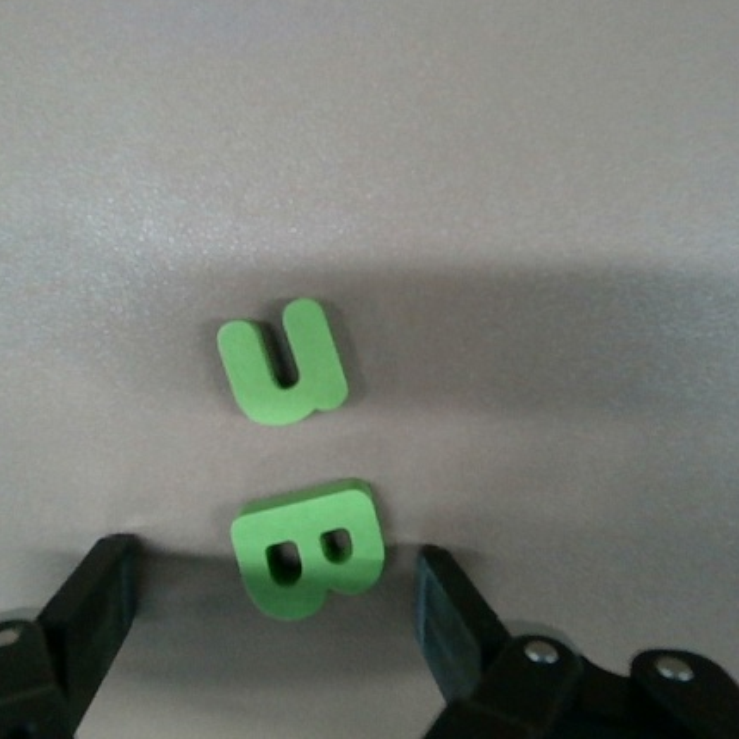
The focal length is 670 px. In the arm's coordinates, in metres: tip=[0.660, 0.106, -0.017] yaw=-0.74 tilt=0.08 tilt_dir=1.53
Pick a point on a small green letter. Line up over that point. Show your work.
Small green letter: pixel (312, 541)
Where the gripper would land: (278, 585)
Error right in the picture ~ 0.011 m
Error up in the picture ~ 0.018 m
Picture right, in the arm's axes = (cos(yaw), sin(yaw)) = (cos(-0.74), sin(-0.74)) = (0.738, -0.674)
Picture up, in the arm's axes = (-sin(yaw), cos(yaw)) = (0.674, 0.738)
Move = error right * picture right + error up * picture up = 0.011 * (0.738, -0.674) + 0.018 * (0.674, 0.738) = (0.020, 0.006) m
New position = tip + move = (0.660, 0.106) + (0.020, 0.006) = (0.680, 0.112) m
Length of the move = sqrt(0.020**2 + 0.006**2) = 0.021 m
Already lined up (within 0.02 m)? 0.021 >= 0.02, so no
